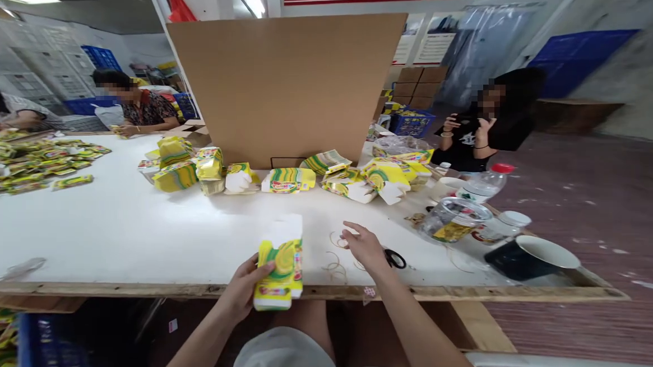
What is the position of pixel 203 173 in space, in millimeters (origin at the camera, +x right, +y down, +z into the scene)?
(-387, -39, 480)

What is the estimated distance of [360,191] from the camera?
62.3 cm

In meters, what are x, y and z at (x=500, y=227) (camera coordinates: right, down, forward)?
(0.379, 0.127, 0.500)

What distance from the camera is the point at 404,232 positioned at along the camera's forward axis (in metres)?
0.546

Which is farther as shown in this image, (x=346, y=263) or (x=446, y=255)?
(x=446, y=255)

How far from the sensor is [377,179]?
622 millimetres

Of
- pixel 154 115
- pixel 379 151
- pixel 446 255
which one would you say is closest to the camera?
pixel 446 255

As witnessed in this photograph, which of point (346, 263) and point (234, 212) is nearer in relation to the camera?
point (346, 263)

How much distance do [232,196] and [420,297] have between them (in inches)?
22.20

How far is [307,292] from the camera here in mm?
353

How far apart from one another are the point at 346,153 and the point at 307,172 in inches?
7.77

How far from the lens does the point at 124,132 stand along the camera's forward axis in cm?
88.9

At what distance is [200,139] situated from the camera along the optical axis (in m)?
0.883

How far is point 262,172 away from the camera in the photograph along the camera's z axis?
0.711m

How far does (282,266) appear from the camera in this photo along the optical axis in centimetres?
30.0

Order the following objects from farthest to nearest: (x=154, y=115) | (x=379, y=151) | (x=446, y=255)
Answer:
(x=154, y=115) > (x=379, y=151) > (x=446, y=255)

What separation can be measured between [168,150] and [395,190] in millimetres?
838

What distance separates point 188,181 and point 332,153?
0.568 m

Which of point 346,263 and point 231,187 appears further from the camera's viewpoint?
point 231,187

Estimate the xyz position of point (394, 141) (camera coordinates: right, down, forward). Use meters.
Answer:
(0.306, -0.267, 0.890)

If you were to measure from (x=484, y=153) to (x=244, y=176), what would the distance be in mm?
1409

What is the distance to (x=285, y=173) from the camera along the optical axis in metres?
0.629

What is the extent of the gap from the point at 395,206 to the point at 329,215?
8.95 inches
